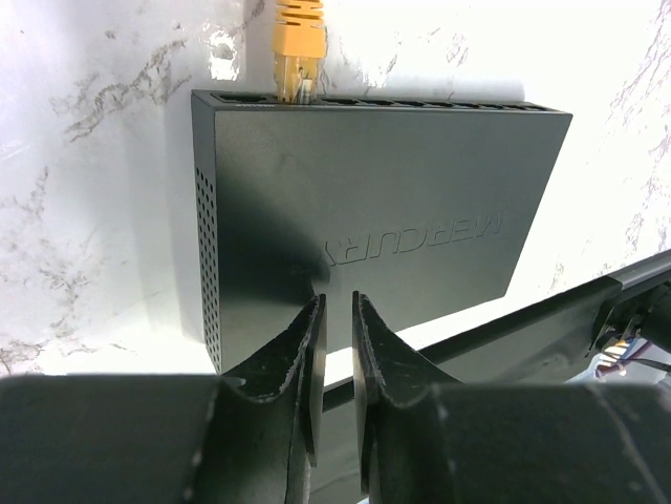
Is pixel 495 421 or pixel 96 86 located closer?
pixel 495 421

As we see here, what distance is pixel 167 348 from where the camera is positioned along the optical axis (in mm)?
159

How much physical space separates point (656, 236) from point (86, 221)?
455 millimetres

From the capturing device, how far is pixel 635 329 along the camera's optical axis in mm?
427

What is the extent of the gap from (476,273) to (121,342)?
156 millimetres

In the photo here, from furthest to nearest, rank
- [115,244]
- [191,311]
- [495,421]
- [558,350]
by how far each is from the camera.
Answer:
[558,350] > [191,311] > [115,244] > [495,421]

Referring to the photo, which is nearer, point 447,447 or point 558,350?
point 447,447

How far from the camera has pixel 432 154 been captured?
0.491ft

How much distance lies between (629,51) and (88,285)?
0.939 ft

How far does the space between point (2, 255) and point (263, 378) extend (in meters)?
0.094

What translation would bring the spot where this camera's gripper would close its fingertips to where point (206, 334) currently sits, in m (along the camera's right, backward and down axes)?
(-0.051, -0.009, 0.012)

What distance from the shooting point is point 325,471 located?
258mm

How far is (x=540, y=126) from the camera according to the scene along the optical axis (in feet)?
0.571

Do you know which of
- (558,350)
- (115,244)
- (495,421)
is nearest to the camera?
(495,421)

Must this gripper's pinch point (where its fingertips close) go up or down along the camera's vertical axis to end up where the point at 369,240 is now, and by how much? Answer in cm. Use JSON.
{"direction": "up", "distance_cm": 2.3}

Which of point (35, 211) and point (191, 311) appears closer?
point (35, 211)

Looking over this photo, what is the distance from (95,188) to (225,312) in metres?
0.054

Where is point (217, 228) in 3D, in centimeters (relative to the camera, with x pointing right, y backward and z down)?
(-3.6, -11.9, -0.7)

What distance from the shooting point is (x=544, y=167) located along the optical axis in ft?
0.620

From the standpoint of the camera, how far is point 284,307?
0.146 metres

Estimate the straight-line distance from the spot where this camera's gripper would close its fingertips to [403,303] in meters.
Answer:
0.041

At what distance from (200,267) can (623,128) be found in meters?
0.271

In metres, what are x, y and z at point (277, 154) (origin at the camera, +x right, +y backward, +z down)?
(-0.018, -0.118, -0.028)

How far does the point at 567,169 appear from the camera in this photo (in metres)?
0.249

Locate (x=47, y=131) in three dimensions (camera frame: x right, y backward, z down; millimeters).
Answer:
(-78, -108, -33)

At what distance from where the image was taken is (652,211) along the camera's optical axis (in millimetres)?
350

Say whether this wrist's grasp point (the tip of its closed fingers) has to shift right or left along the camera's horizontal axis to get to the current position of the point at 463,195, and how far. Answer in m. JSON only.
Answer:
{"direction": "right", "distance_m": 0.052}
